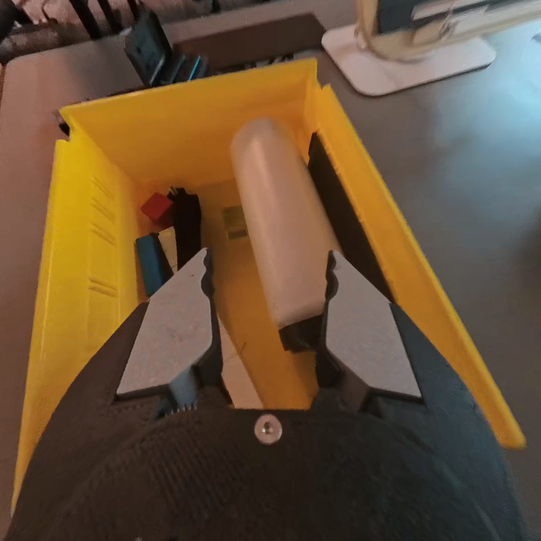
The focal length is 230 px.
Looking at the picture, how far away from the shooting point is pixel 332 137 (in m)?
0.182

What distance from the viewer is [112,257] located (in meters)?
0.184

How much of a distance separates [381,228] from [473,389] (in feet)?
0.317

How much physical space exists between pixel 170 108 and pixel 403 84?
32.8 cm

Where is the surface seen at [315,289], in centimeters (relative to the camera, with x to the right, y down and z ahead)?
(3.0, 1.2, 15.1)

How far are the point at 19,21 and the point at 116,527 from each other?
10.856 ft

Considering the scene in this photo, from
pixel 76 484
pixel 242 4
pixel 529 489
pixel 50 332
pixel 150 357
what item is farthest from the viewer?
pixel 242 4

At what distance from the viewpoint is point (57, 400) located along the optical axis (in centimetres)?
11.6

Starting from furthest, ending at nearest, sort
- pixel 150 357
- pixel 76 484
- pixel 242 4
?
pixel 242 4 → pixel 150 357 → pixel 76 484

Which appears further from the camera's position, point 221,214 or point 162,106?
point 221,214

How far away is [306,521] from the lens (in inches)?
1.51

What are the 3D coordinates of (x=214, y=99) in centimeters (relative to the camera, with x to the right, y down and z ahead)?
(-5.0, -15.1, 20.0)

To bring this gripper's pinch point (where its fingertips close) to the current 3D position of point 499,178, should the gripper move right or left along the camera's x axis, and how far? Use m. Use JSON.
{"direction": "right", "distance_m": 0.268}

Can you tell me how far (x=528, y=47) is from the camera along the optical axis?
0.349m

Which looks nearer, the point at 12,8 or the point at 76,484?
the point at 76,484

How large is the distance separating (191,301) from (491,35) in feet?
2.003

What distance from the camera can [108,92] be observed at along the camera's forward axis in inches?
13.54

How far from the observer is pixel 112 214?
201 mm

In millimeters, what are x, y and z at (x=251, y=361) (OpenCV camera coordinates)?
(-17, 82, 203)

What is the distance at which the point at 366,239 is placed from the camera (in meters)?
0.161

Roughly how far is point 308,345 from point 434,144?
0.310m

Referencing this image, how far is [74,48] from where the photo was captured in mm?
386

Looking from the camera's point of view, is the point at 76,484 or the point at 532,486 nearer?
the point at 76,484

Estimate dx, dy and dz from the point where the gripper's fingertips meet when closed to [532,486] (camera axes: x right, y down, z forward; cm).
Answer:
(19.4, 17.4, 1.5)

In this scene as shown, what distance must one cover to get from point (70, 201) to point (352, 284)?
195 mm

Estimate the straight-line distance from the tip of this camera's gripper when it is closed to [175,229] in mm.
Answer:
116

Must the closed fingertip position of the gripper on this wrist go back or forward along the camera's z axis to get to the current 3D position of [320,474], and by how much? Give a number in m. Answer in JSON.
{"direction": "back", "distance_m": 0.109}
